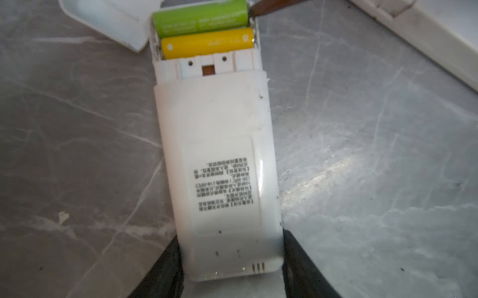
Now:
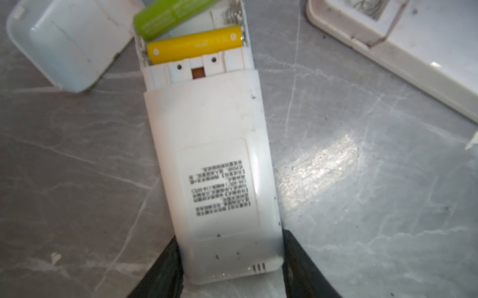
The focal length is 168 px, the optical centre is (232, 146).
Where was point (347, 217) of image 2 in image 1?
[362, 188]
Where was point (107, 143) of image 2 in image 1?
[127, 99]
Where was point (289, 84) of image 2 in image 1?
[312, 51]
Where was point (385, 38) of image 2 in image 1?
[411, 5]
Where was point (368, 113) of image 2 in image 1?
[387, 85]
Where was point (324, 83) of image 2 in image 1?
[346, 52]
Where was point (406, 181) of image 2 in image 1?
[420, 155]
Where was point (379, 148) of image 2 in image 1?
[396, 121]
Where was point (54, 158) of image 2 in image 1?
[70, 112]
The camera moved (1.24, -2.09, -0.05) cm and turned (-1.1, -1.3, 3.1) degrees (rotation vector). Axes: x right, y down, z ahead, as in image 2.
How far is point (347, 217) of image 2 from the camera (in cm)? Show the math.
Match in image 1: (362, 188)
Lens distortion: small
With the camera's turn undone = (362, 188) rotated by (1.1, 1.3, -3.1) degrees = (370, 178)
Shift in y = 178 - 217 = -39 px
Pixels from centre = 178 - 146 = 32 px
Depth = (focal length · move down - pixels from centre · move ahead) / shift = (168 · (-2.09) - 32 · (-0.05)) / (-39) = (-351.12 - (-1.6)) / (-39) = -349.52 / (-39) = 9.0 cm
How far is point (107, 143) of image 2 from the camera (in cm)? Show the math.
Match in image 1: (127, 99)
Lens distortion: small
With the camera's turn undone = (127, 99) rotated by (1.1, 1.3, -3.1) degrees = (129, 102)
Shift in y = 102 - 143 = -41 px
Pixels from centre = 102 - 146 = -44 px
Depth = (focal length · move down - pixels from centre · move ahead) / shift = (168 · (-2.09) - (-44) · (-0.05)) / (-41) = (-351.12 - 2.2) / (-41) = -353.32 / (-41) = 8.6 cm
